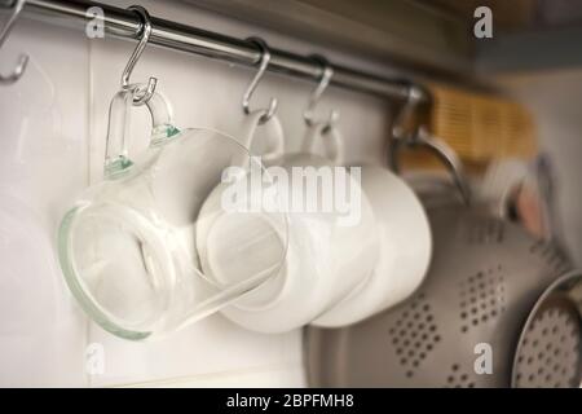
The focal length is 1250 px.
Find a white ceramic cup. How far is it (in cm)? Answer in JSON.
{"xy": [308, 245], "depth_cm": 59.5}
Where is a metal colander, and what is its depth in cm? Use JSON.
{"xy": [458, 305], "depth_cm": 66.9}
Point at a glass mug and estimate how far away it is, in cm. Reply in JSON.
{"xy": [159, 228], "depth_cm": 54.7}
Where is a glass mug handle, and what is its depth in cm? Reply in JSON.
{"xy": [123, 124], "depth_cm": 56.7}
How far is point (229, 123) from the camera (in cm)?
66.2
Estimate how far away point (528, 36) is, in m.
0.813
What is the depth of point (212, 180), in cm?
58.4
